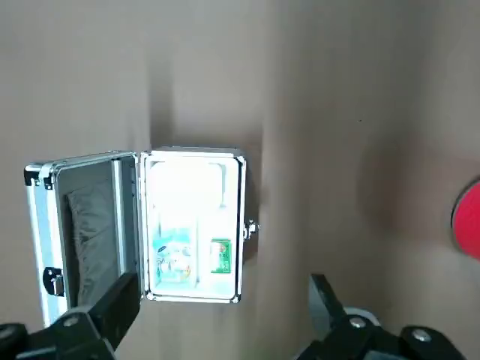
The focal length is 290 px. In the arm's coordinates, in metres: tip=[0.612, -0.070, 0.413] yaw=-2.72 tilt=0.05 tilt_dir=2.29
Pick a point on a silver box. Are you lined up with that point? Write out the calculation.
Silver box: pixel (157, 214)
Where the gripper would land: (236, 182)
Gap right in the image ≈ -0.133 m
Gap up in the image ≈ -0.054 m
Image right, in the arm's axes = (cos(yaw), sin(yaw)) = (cos(-2.72), sin(-2.72)) = (-0.912, -0.409)
Image up, in the arm's axes = (-sin(yaw), cos(yaw)) = (0.409, -0.912)
Move = gap right × image right + gap up × image up = -0.133 × (-0.912, -0.409) + (-0.054) × (0.409, -0.912) = (0.099, 0.104) m
Goal = tip + move = (0.612, -0.070) + (0.099, 0.104) = (0.711, 0.034) m
Distance to move = √(0.099² + 0.104²) = 0.144 m
Lined up (within 0.02 m)? 0.144 ≥ 0.02, so no
